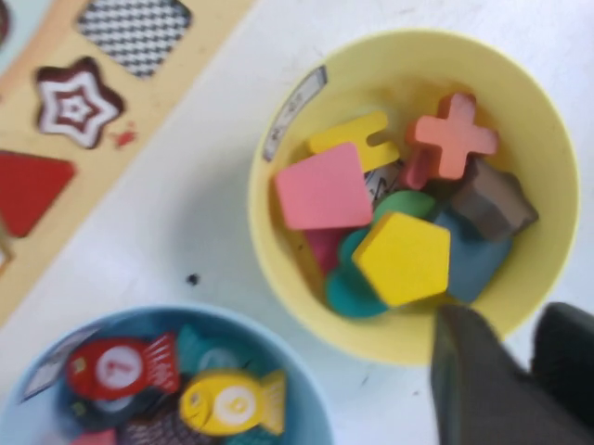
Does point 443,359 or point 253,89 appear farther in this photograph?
point 253,89

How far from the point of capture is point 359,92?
0.226 metres

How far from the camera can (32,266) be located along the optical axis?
8.88 inches

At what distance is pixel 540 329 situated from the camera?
0.117m

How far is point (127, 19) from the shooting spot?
22.9 centimetres

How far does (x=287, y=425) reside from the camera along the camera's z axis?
0.228 meters

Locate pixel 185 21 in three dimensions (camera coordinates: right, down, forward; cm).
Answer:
(-4.6, -8.4, 23.2)

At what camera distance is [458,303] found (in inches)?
9.06

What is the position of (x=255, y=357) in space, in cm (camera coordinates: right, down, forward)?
(-1.7, 5.2, 22.8)

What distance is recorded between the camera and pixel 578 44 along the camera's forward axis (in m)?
0.254

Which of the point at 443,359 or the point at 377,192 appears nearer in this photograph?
the point at 443,359

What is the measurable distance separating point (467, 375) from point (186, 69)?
0.190 metres

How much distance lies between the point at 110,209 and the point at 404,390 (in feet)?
0.490

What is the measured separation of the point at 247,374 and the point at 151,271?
0.061 m

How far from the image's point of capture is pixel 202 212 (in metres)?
0.243

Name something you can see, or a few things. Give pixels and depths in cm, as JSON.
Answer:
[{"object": "white label", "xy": [292, 111], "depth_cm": 20.1}, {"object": "red triangle", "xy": [27, 185], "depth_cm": 21.6}]

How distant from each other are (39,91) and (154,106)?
0.141ft
